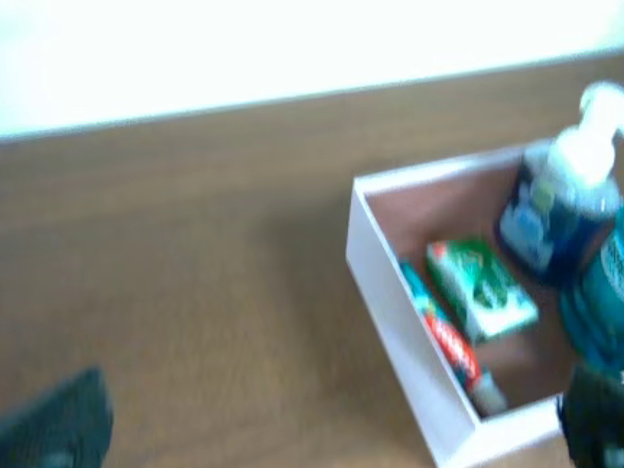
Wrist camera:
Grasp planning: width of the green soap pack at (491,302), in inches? About 2.1 in, judging by the image.
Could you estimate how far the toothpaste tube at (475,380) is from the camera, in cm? About 33.5 cm from the camera.
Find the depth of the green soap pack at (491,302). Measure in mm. 362 mm, roughly.
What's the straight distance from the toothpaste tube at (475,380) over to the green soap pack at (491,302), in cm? Approximately 6.1 cm.
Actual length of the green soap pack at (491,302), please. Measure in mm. 89 mm, roughly.
